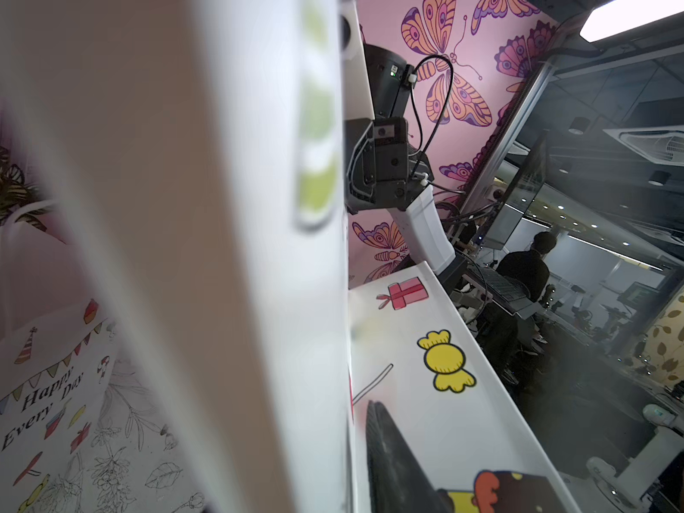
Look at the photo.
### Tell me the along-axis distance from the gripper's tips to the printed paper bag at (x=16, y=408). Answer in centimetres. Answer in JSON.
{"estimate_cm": 10.5}

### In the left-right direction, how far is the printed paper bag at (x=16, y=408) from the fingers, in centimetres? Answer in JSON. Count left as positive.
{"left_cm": 27.1}

